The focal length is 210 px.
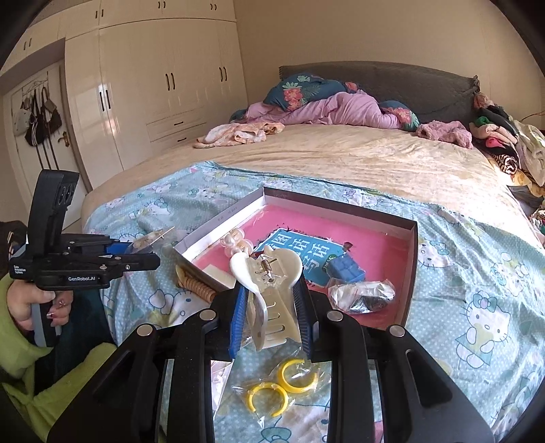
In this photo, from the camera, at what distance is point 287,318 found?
11.4 centimetres

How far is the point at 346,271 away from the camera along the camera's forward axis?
0.749 ft

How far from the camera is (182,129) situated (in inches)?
83.21

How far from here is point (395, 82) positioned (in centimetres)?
129.8

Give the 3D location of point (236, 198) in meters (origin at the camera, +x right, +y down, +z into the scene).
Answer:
(-0.075, -0.056, 0.458)

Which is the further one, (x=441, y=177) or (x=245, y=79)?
(x=245, y=79)

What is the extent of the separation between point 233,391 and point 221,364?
32mm

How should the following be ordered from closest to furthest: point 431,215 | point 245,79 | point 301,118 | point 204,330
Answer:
point 204,330 → point 431,215 → point 301,118 → point 245,79

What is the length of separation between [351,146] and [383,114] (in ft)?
2.469

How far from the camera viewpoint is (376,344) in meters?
0.061

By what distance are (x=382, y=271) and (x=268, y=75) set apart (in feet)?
9.334

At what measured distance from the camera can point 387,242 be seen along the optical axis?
0.293 meters

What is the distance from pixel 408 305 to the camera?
0.164 meters

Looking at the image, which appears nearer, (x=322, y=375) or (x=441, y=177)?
(x=322, y=375)

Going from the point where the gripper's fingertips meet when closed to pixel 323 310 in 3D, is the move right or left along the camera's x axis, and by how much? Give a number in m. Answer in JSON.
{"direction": "right", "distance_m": 0.021}

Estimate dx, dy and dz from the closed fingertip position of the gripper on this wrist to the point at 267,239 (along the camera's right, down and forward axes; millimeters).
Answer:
(-6, -11, 204)

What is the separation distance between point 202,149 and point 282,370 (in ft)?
3.710

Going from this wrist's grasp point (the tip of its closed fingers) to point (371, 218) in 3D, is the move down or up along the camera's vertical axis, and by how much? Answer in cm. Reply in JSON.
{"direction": "up", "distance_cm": 4.5}

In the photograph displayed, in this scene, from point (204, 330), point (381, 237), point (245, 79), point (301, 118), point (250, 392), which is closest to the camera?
point (204, 330)

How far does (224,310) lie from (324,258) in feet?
0.724

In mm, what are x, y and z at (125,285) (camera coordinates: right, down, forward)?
(-237, 100, 272)

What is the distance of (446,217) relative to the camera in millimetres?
315

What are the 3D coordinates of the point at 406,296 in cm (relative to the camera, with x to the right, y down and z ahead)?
(14.8, 8.0, 18.3)

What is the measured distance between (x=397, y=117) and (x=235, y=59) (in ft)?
7.800

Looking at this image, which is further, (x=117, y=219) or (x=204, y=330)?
(x=117, y=219)

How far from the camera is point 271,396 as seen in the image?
5.79 inches

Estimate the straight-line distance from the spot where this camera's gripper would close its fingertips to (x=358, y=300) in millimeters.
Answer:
116
